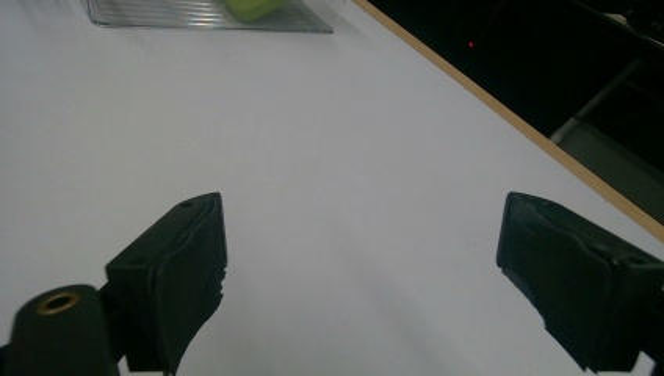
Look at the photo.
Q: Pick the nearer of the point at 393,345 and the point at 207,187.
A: In the comparison between the point at 393,345 and the point at 207,187, the closer to the camera is the point at 393,345.
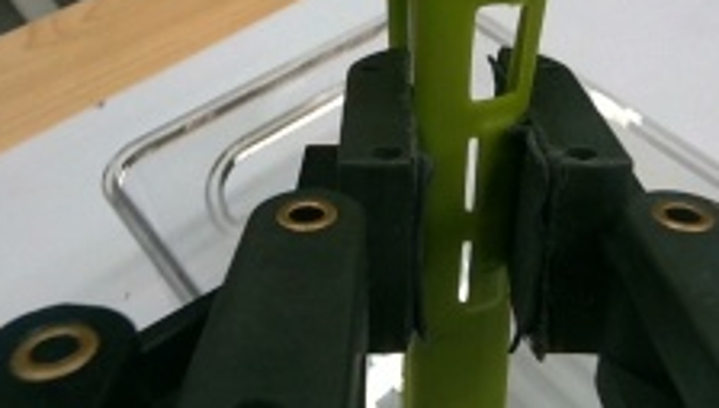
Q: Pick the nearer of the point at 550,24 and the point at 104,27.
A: In the comparison between the point at 550,24 and the point at 104,27, the closer to the camera is the point at 550,24.
